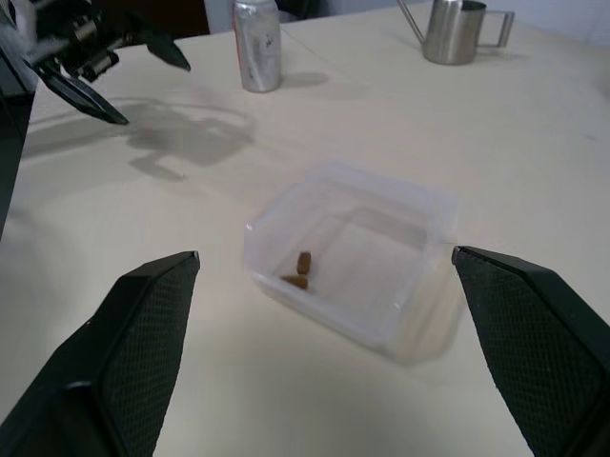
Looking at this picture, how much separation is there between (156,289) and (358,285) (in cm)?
19.9

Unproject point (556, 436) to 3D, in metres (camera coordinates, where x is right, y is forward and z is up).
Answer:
(0.045, 0.064, -0.036)

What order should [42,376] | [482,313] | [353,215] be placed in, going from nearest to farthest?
[42,376], [482,313], [353,215]

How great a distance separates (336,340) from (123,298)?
177 mm

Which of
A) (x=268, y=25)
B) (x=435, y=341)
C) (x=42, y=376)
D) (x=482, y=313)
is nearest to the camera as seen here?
(x=42, y=376)

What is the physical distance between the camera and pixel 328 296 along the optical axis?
0.827ft

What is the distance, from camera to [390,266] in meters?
0.270

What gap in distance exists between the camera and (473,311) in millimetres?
94

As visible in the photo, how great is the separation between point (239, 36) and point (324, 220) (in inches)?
11.13

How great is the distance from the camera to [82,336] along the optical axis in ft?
0.201

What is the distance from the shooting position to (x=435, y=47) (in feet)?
1.771

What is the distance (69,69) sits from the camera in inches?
11.94

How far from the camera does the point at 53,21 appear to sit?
281mm

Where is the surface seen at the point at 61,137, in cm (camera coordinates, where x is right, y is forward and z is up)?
(-26.4, 41.3, 10.0)

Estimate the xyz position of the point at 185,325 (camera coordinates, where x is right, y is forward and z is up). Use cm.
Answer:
(-2.7, 9.0, -2.4)

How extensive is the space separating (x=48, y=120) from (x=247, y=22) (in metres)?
0.264

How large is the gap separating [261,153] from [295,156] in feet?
0.118

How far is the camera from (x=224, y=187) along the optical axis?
34.4cm

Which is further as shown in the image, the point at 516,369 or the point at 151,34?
the point at 151,34

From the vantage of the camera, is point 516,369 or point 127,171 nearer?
point 516,369

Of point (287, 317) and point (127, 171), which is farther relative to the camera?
point (127, 171)

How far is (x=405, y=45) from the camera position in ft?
1.977

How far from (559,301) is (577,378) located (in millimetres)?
13
